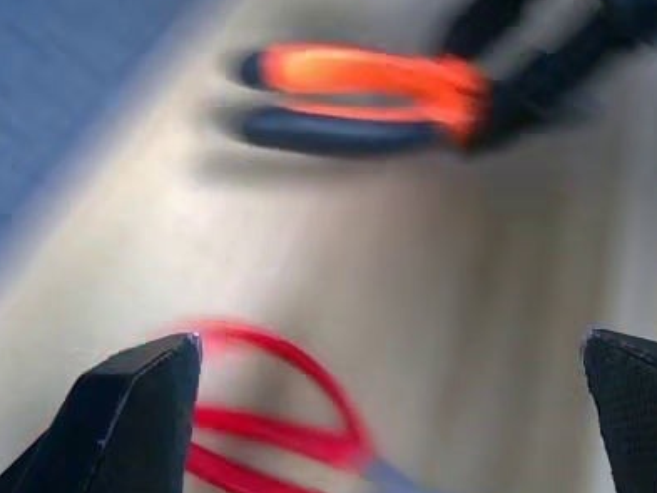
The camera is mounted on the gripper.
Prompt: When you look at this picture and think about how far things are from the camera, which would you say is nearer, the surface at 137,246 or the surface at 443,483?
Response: the surface at 443,483

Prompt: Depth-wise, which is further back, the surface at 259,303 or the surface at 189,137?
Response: the surface at 189,137

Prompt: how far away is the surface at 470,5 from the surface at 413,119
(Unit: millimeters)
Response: around 61 mm

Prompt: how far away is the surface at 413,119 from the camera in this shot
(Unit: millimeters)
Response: around 262 mm

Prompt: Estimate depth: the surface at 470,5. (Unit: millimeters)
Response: around 282 mm

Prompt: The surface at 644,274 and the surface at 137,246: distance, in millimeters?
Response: around 208 mm

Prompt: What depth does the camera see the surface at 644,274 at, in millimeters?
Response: around 262 mm

